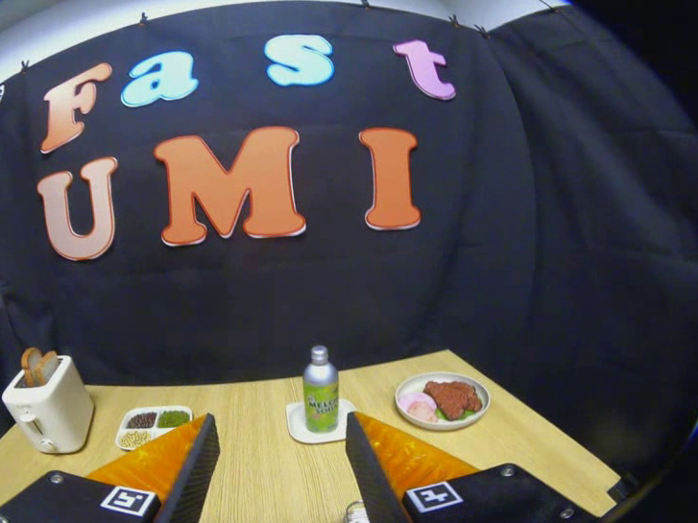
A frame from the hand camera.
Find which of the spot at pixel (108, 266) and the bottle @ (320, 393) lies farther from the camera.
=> The spot at pixel (108, 266).
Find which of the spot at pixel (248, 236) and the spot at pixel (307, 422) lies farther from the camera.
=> The spot at pixel (248, 236).
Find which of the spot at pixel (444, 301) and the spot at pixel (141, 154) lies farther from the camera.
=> The spot at pixel (444, 301).
